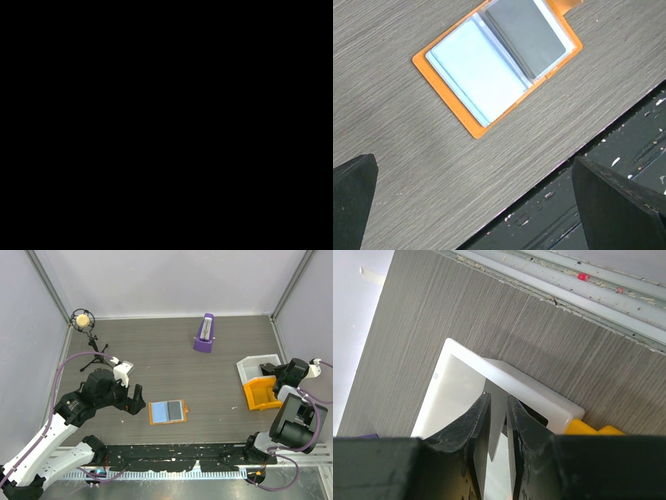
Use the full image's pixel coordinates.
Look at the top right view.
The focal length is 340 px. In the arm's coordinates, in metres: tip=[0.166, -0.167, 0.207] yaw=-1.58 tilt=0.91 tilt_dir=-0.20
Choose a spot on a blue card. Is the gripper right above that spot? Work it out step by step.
Blue card: at (481, 71)
Where the gripper would land: (426, 141)
Gap right in the picture ≈ 0.052 m
Gap up in the picture ≈ 0.070 m
Picture right, in the arm's axes = (cos(yaw), sin(yaw)) = (cos(-1.58), sin(-1.58)) = (-0.009, -1.000)
Picture up, in the arm's axes = (-sin(yaw), cos(yaw)) = (1.000, -0.009)
Move = gap right × picture right + gap up × picture up = 0.052 × (-0.009, -1.000) + 0.070 × (1.000, -0.009) = (0.070, -0.053) m
New position = tip + move = (0.166, -0.167) + (0.070, -0.053) = (0.236, -0.220) m
Distance to move = √(0.070² + (-0.053)²) = 0.088 m
Lined up (within 0.02 m)? 0.088 ≥ 0.02, so no
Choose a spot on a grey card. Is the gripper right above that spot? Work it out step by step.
Grey card: at (526, 29)
Where the gripper would land: (426, 141)
Gap right in the picture ≈ 0.099 m
Gap up in the picture ≈ 0.116 m
Picture right, in the arm's axes = (cos(yaw), sin(yaw)) = (cos(-1.58), sin(-1.58)) = (-0.009, -1.000)
Picture up, in the arm's axes = (-sin(yaw), cos(yaw)) = (1.000, -0.009)
Move = gap right × picture right + gap up × picture up = 0.099 × (-0.009, -1.000) + 0.116 × (1.000, -0.009) = (0.115, -0.100) m
New position = tip + move = (0.166, -0.167) + (0.115, -0.100) = (0.281, -0.267) m
Distance to move = √(0.115² + (-0.100)²) = 0.152 m
Lined up (within 0.02 m)? 0.152 ≥ 0.02, so no
